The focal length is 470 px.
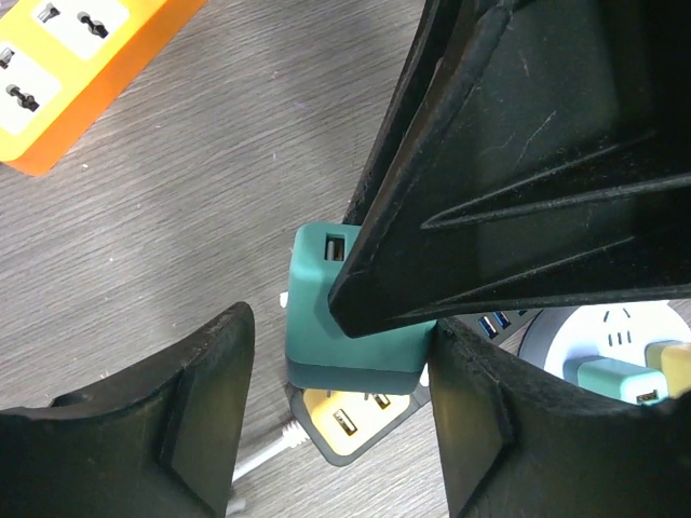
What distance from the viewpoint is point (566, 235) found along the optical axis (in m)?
0.094

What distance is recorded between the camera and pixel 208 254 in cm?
26.2

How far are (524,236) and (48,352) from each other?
0.829ft

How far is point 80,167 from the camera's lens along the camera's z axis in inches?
9.94

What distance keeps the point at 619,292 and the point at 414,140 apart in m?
0.048

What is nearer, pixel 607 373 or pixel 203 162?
pixel 607 373

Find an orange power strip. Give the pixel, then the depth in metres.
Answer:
(61, 76), 0.224 metres

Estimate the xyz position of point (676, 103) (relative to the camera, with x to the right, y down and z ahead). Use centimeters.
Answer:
(5.1, -2.4, 7.2)

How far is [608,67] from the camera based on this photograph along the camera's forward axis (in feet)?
0.246

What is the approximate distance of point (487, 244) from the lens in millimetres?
96

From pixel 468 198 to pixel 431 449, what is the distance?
0.228 m

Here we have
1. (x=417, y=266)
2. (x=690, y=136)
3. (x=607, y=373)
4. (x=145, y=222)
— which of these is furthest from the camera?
(x=145, y=222)

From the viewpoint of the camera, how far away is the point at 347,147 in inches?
10.94

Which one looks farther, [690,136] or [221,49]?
[221,49]

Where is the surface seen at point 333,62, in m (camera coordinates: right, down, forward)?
(-0.007, -0.118, 0.278)

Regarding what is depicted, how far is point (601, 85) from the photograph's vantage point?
0.077m

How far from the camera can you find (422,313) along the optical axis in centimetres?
10.6

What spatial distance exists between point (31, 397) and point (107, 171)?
0.418 ft
